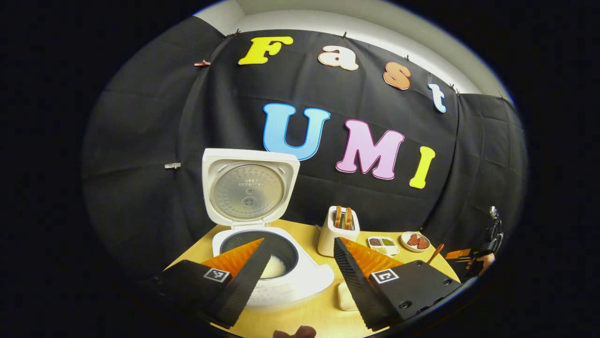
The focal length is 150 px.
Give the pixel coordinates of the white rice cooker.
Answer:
(281, 281)

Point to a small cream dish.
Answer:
(346,295)

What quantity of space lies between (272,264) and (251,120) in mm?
709

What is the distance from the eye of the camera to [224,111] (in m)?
0.667

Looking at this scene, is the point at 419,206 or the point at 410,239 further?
the point at 419,206

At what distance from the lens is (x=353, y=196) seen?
77.5 centimetres

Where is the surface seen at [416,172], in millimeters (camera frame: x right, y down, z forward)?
(716, -1, 723)

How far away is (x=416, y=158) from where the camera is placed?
27.97 inches

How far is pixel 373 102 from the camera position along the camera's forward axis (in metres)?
0.657

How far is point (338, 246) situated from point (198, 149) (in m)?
0.882

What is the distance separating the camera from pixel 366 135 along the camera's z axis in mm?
700

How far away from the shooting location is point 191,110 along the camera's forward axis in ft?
2.104

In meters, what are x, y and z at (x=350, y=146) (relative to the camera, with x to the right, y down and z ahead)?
(0.253, -0.148, 0.716)

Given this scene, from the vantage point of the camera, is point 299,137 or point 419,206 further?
point 419,206

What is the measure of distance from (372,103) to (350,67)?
278 millimetres

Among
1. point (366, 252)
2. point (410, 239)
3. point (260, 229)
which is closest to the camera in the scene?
point (366, 252)

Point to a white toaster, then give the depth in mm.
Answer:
(338, 230), 469 mm

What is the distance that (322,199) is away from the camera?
30.69 inches

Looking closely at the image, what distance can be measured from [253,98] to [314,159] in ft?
1.570

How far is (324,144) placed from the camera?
2.356 feet
